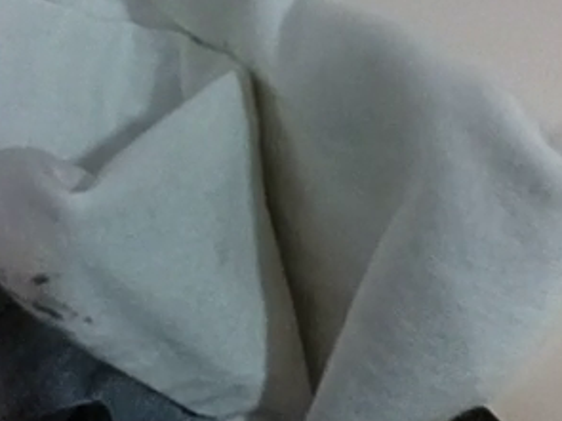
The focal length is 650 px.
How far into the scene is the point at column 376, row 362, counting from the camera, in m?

0.093 m

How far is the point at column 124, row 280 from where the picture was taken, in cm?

9.2 cm

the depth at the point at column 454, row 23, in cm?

20.1 cm

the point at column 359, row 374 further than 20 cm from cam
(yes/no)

no

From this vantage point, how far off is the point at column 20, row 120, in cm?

14.9 cm

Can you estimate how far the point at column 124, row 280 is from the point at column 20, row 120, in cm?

7.7 cm

